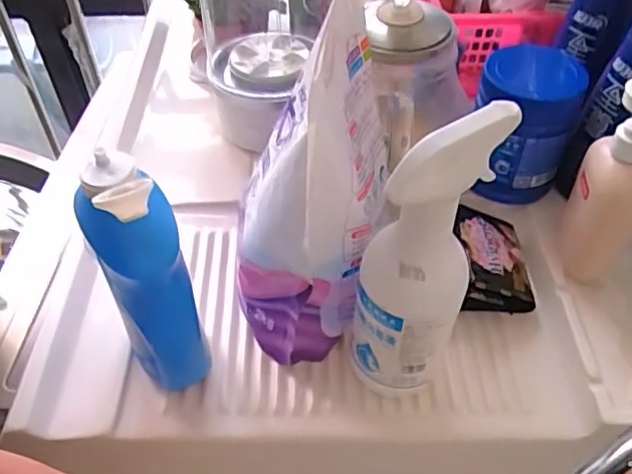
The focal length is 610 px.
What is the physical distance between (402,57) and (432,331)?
23.0cm

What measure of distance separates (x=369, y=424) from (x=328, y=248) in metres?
0.14

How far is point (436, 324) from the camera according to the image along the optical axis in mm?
389

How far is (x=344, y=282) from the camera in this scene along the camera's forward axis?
1.445 ft

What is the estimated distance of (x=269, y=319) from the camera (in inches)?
18.52

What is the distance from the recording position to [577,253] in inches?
20.23

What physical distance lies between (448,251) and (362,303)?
7.6 cm

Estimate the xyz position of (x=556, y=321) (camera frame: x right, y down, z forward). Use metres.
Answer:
(0.203, 0.072, 0.511)

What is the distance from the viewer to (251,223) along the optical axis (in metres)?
0.44

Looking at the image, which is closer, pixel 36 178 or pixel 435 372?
pixel 435 372

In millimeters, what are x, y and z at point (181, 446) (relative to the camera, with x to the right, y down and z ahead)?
(-98, 153, 445)

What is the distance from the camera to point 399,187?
0.31 m

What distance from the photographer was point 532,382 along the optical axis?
1.664 feet

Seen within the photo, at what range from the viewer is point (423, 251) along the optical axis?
35.5cm

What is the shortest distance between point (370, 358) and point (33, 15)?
958 mm

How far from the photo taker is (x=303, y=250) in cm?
40.4

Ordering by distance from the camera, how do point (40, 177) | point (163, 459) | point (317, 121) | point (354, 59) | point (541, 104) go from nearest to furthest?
point (317, 121), point (354, 59), point (163, 459), point (541, 104), point (40, 177)

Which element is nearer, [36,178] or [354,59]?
[354,59]

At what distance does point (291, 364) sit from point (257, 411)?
0.04 meters

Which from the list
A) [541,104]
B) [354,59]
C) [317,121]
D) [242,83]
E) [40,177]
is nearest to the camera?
[317,121]

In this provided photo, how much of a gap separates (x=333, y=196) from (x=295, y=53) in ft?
0.87

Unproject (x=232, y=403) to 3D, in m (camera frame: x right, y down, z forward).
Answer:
(-0.063, 0.126, 0.463)

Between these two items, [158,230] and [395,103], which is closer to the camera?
[158,230]
